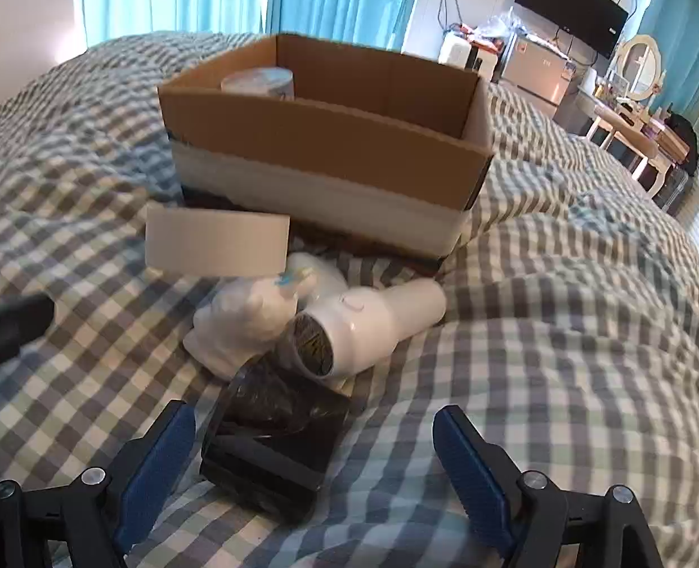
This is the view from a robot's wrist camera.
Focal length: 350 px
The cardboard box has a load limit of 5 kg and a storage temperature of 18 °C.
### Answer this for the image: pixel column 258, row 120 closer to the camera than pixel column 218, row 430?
No.

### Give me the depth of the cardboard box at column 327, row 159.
It's about 19.7 cm away.

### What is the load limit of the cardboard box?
5 kg

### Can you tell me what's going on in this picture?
A gripper is reaching toward a few white and black objects lying beside an open cardboard box on a checkered bedspread in a room with blue curtains.

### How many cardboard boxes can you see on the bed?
Just one.

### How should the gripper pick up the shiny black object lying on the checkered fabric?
Close the fingers gently around its sides and lift it slowly so it doesn't slip or get crushed.

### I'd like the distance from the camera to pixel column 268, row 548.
It's roughly 9.6 cm from the lens.

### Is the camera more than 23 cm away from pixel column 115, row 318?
No.

